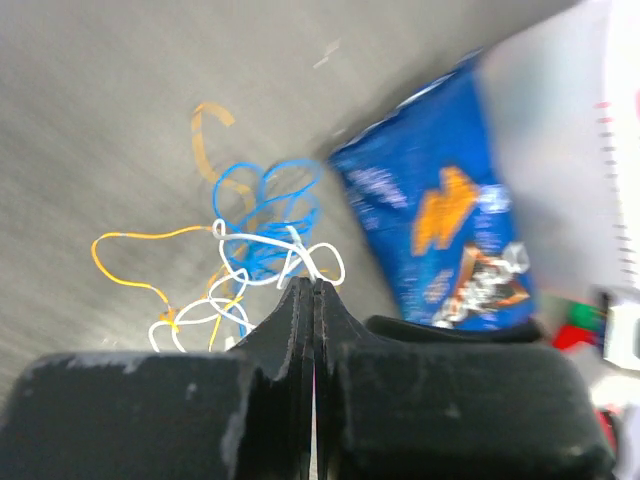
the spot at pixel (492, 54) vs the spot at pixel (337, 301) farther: the spot at pixel (492, 54)
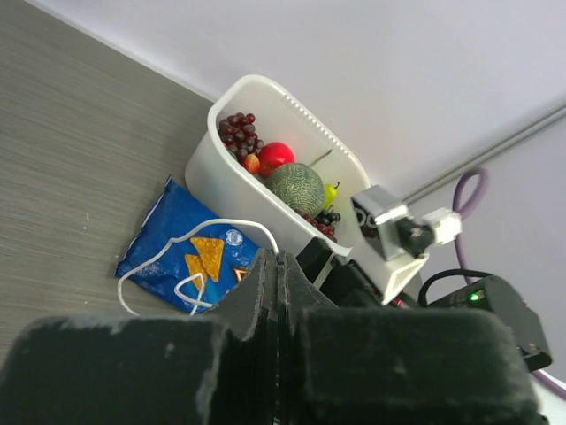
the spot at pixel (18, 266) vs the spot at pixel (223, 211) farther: the spot at pixel (223, 211)
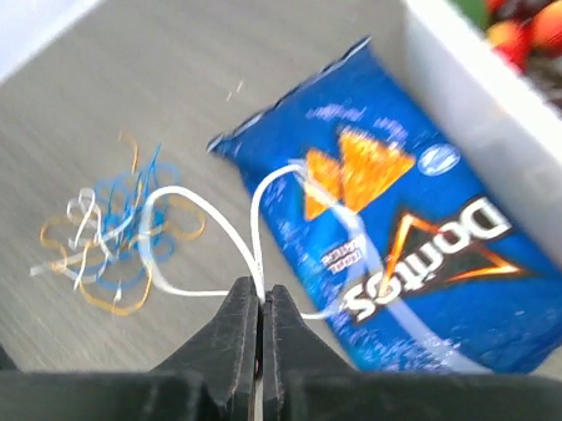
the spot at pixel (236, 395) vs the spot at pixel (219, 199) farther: the spot at pixel (219, 199)
